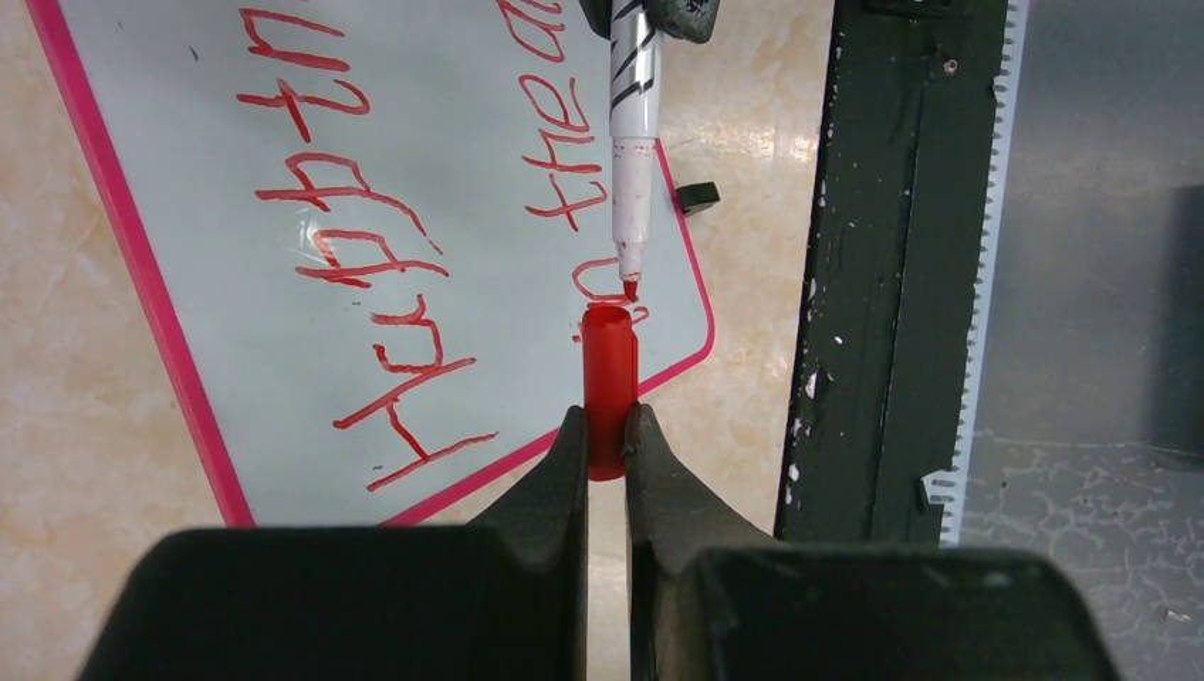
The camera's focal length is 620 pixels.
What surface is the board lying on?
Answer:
It is lying on a beige, marble-patterned surface.
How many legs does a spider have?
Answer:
A spider has eight legs.
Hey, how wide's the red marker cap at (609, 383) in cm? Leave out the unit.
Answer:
1.2
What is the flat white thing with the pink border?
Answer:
It is a whiteboard with handwriting on it.
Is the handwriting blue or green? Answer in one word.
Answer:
Red.
